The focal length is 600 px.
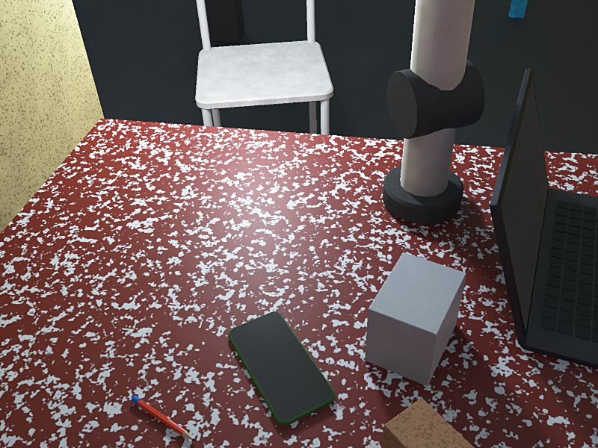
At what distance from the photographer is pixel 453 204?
870 mm

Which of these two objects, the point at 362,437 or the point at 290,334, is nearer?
the point at 362,437

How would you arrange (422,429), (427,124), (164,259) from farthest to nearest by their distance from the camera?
(164,259), (427,124), (422,429)

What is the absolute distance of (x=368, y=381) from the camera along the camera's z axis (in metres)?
0.676

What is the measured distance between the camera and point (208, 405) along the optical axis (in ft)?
2.160

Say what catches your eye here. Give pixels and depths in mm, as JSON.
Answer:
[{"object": "box", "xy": [413, 317], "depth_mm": 628}, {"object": "pencil", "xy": [161, 417], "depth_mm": 640}, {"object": "phone", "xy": [281, 368], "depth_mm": 683}]

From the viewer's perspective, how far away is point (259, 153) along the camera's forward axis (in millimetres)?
1043

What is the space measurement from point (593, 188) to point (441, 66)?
37.0 centimetres

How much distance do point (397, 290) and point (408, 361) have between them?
80mm

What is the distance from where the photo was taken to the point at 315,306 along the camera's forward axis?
76.5 centimetres

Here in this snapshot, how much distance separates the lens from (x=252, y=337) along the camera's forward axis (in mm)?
718

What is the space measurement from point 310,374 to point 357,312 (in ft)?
0.381

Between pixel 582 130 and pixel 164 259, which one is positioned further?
pixel 582 130

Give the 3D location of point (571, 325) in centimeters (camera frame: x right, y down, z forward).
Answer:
(32.5, 12.1, 71.1)

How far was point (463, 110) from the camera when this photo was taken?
782mm

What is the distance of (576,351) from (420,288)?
0.200 meters

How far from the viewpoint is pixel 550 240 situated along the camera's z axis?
828 millimetres

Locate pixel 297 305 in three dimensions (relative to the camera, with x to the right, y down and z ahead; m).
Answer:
(-0.001, 0.104, 0.768)
